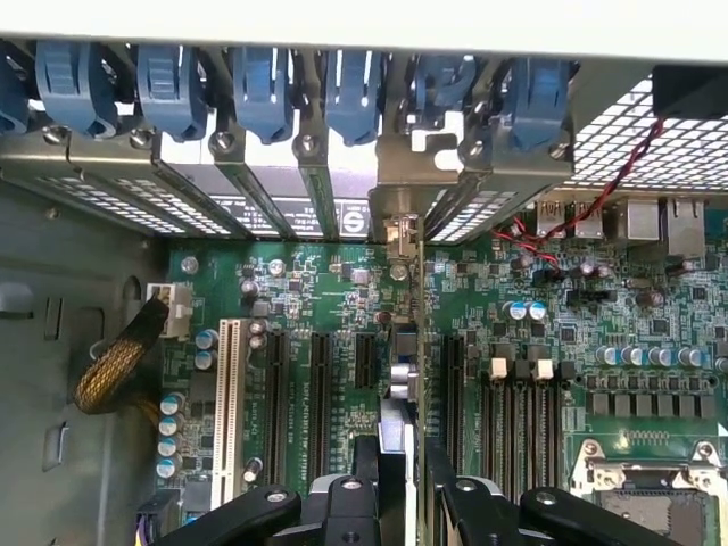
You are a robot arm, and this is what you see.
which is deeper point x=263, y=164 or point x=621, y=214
point x=621, y=214
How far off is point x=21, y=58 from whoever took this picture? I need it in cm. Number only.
9.7
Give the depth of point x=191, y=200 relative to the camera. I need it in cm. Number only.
14.4
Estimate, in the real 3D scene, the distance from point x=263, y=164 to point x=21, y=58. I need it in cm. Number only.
5.6
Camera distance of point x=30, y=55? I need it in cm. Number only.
9.7
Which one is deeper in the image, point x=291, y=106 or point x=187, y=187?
point x=187, y=187
